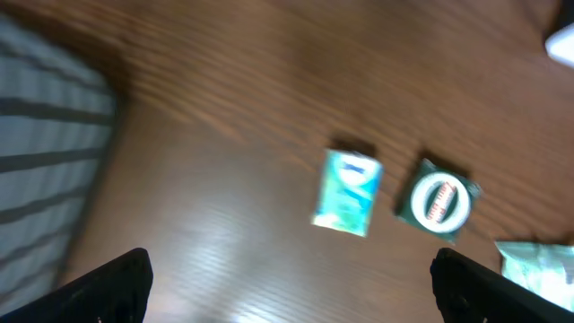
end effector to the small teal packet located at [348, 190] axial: 16.7 cm
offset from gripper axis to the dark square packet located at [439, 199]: Right: 14.7 cm and down: 8.6 cm
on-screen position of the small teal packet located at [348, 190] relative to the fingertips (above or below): Above
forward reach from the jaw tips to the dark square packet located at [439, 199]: 16.9 cm
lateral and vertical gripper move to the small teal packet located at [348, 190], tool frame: Right: 5.6 cm and down: 7.4 cm
